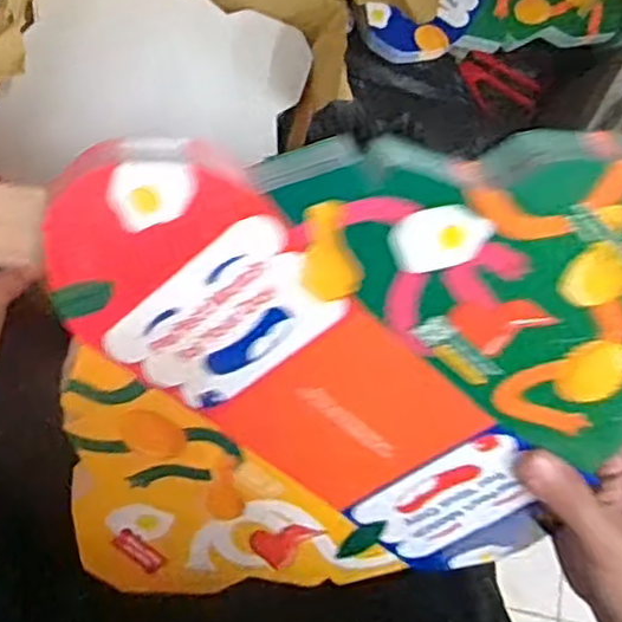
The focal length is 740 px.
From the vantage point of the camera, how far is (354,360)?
31.5cm

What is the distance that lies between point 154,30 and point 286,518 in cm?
41.8

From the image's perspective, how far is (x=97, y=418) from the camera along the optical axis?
1.067ft

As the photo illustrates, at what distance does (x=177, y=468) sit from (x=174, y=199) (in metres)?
0.14

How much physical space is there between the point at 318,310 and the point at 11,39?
0.33 meters

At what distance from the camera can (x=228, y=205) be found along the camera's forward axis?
10.45 inches

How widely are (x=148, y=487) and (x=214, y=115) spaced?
0.35 m

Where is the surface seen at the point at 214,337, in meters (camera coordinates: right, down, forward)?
(-0.041, 0.010, 0.303)

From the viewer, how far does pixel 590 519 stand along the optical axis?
0.37 meters

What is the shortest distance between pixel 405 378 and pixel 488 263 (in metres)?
0.06

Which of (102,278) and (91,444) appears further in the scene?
(91,444)

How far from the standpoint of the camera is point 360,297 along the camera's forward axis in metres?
0.30

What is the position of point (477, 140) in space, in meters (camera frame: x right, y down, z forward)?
(0.149, -0.163, 0.722)

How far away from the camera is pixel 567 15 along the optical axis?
2.298 feet

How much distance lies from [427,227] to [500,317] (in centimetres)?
5.3

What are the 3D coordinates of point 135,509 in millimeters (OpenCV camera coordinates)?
(-87, 93, 365)

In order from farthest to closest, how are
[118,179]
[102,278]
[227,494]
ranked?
[227,494], [102,278], [118,179]

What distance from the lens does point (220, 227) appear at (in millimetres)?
271

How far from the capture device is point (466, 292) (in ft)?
0.99

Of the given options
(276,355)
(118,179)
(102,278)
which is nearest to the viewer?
(118,179)

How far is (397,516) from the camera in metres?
0.39

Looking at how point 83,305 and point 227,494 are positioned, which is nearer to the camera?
point 83,305

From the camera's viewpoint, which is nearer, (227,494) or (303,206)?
(303,206)
